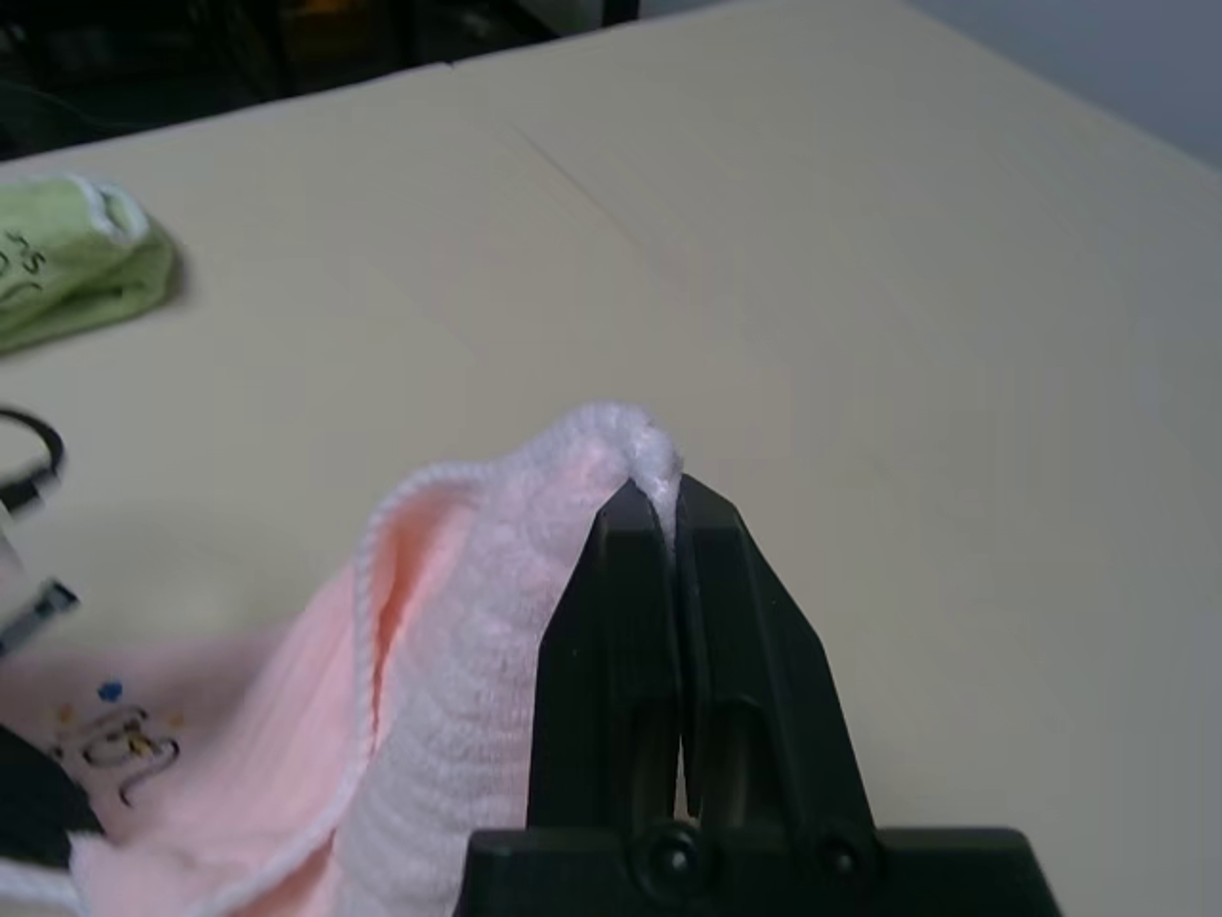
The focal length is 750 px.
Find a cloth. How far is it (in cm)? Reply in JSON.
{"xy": [86, 262], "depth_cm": 41.3}
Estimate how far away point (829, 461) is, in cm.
43.1
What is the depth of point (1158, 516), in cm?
42.3
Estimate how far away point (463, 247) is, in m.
0.51
